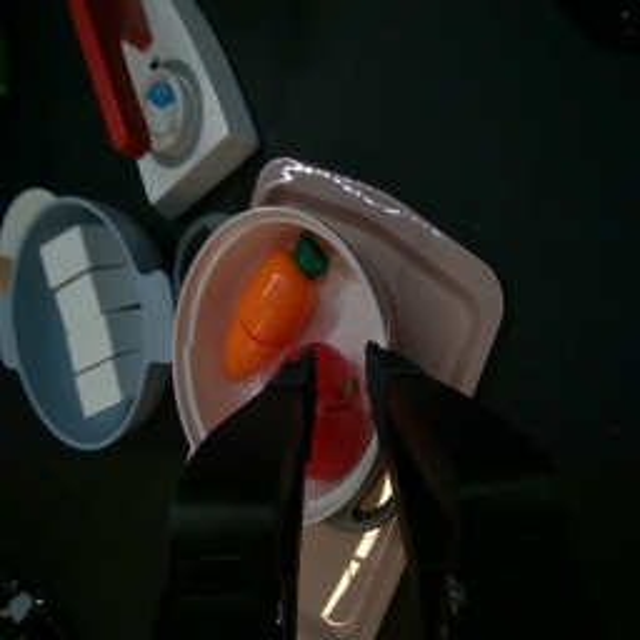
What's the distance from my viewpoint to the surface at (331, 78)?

236 mm

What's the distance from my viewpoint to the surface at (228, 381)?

241 mm

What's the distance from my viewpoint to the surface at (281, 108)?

249 mm

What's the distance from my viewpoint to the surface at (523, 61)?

198 mm

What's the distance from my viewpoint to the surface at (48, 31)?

326 mm

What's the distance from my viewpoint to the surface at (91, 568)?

352 mm

